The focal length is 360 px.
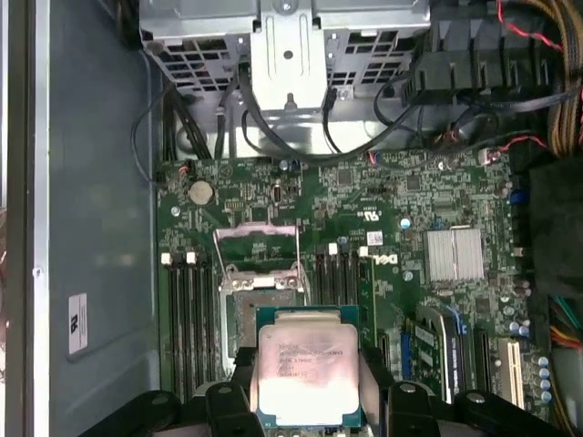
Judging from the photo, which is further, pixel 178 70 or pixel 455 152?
pixel 455 152

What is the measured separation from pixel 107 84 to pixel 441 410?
0.259 meters

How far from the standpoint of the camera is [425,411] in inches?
3.84

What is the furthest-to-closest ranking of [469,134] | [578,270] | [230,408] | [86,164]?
1. [469,134]
2. [578,270]
3. [86,164]
4. [230,408]

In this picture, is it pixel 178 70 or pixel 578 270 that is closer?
pixel 578 270

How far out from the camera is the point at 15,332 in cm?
15.7

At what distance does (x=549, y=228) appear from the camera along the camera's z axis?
0.259 m

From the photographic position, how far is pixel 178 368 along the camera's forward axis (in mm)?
300

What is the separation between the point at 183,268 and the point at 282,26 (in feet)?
0.650

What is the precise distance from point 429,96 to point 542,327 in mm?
203

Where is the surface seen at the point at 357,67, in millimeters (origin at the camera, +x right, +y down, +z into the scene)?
(55, -125, 290)

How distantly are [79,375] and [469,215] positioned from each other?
302mm

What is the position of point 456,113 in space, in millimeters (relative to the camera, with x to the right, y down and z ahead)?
(140, -91, 299)

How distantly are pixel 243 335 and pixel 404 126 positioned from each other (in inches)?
8.71

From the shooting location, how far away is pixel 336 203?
1.010 ft

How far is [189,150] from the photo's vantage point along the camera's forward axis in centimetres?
32.8

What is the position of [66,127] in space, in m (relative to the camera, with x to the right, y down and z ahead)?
(-0.118, -0.050, 0.189)

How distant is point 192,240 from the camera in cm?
30.8

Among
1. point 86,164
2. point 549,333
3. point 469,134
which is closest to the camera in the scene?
point 86,164

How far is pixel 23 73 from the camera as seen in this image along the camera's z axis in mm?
164

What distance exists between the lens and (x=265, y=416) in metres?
0.153

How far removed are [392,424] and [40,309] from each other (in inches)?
5.97

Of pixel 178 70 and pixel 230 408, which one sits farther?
pixel 178 70
